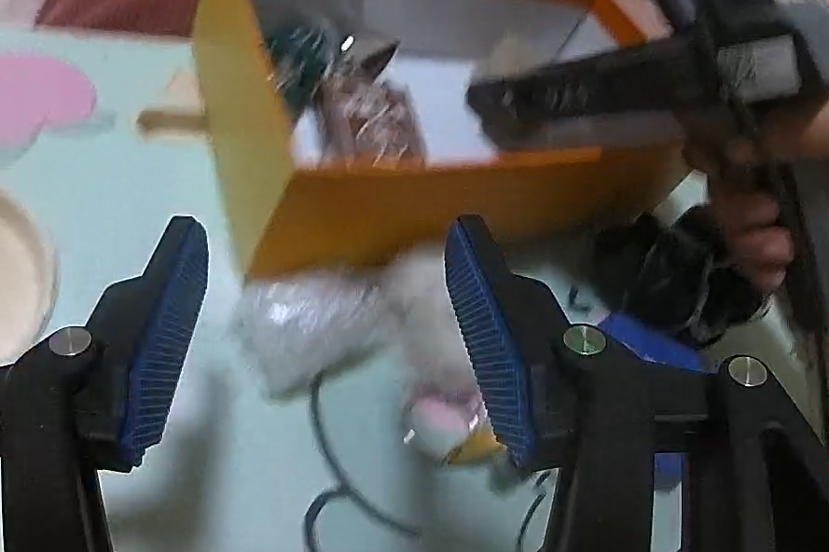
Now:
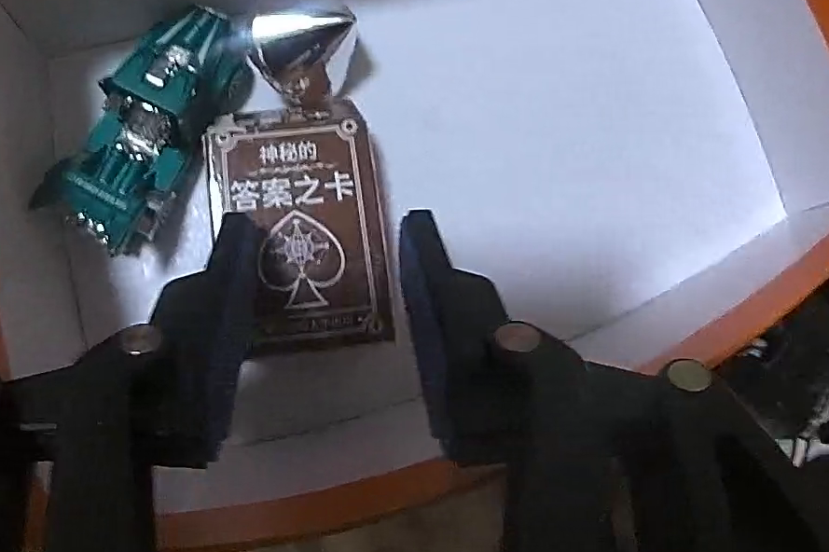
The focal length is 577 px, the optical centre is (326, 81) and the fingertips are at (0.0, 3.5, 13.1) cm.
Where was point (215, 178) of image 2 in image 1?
[328, 103]
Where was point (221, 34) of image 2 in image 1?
[321, 43]
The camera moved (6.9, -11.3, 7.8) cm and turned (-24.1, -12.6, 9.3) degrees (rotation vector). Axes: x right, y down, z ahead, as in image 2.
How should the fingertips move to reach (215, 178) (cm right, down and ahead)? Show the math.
Match in image 1: (328, 103)
Lens distortion: small
With the camera's turn undone = (328, 103) rotated by (24.1, 12.6, -9.3) degrees = (446, -166)
Disparity in y = -166 - 178 = -344 px
Pixels from centre = -166 - 81 = -247 px
Depth = (focal length * move down - pixels from centre * move ahead) / disparity = (577 * (-11.3) - (-247) * 7.8) / (-344) = (-6520.1 - (-1926.6)) / (-344) = -4593.5 / (-344) = 13.4 cm
Right of the camera = (x - centre x) * depth / focal length = (215 - 326) * 13.4 / 577 = -2.6 cm
Down from the camera = (y - centre y) * depth / focal length = (178 - 81) * 13.4 / 577 = 2.3 cm
Offset = (right, down, depth) - fingertips = (-2.6, 2.3, 13.4) - (0.0, 3.5, 13.1) = (-2.6, -1.2, 0.3) cm
Is that point where the fingertips would close? maybe
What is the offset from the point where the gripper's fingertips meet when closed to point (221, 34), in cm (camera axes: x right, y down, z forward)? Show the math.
Match in image 1: (321, 43)
Lens distortion: small
With the camera's turn undone = (321, 43) rotated by (24.1, 12.6, -9.3) degrees = (430, -238)
Disparity in y = -238 - 34 = -272 px
Pixels from centre = -238 - 81 = -319 px
Depth = (focal length * move down - pixels from centre * move ahead) / disparity = (577 * (-11.3) - (-319) * 7.8) / (-272) = (-6520.1 - (-2488.2)) / (-272) = -4031.9 / (-272) = 14.8 cm
Right of the camera = (x - centre x) * depth / focal length = (221 - 326) * 14.8 / 577 = -2.7 cm
Down from the camera = (y - centre y) * depth / focal length = (34 - 81) * 14.8 / 577 = -1.2 cm
Offset = (right, down, depth) - fingertips = (-2.7, -1.2, 14.8) - (0.0, 3.5, 13.1) = (-2.7, -4.7, 1.7) cm
Is that point where the fingertips would close? no
